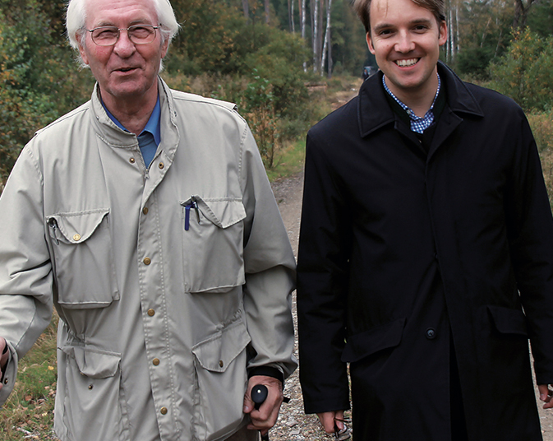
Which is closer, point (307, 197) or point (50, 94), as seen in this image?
point (307, 197)

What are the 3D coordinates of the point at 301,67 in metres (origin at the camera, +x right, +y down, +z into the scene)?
(1.03, -6.20, 27.82)

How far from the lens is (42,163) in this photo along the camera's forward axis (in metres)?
2.12

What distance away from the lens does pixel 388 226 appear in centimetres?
218

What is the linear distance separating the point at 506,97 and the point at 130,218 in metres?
1.36

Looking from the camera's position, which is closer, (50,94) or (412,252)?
(412,252)

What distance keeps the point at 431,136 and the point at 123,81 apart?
0.99 meters

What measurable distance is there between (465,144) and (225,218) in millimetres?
803

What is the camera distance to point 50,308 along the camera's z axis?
2.14 meters

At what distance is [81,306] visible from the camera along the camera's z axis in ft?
6.76

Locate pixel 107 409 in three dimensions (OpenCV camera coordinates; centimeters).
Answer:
(-50, 56, 206)

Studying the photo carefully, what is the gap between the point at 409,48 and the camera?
2133 mm

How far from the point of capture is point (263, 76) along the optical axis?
71.9 feet

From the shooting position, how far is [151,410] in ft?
6.83

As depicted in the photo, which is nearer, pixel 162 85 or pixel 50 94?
pixel 162 85

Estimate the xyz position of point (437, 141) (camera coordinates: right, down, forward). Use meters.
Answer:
(0.51, -0.25, 2.17)

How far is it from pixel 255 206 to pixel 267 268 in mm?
220

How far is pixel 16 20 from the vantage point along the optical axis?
12945mm

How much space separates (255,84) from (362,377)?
13349 mm

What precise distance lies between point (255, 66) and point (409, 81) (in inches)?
855

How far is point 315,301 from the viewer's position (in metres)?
2.28
